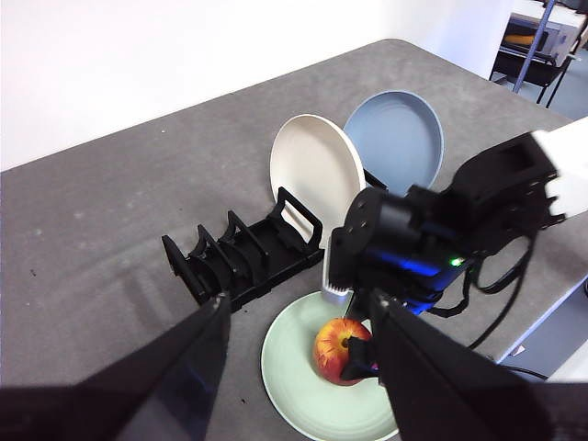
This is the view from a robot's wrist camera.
[INFO] depth to the spot at (219, 254): 22.4 in
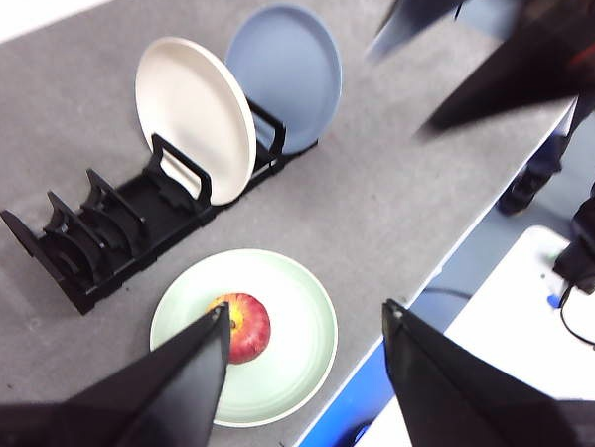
[INFO] depth to the spot at (363, 20): 35.4 in
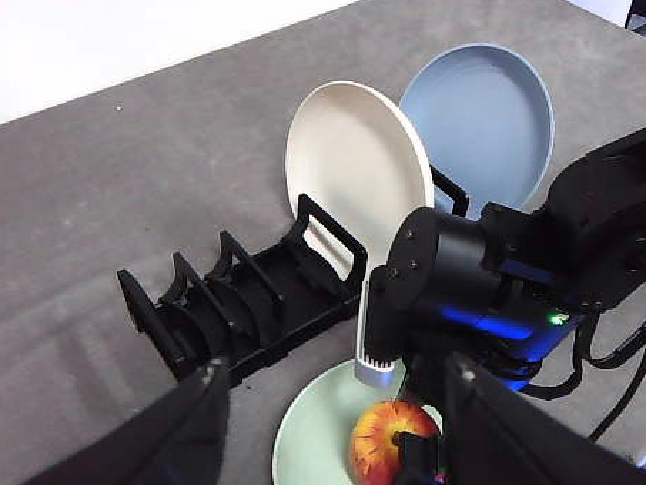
[INFO] depth to the spot at (397, 340): 15.9 in
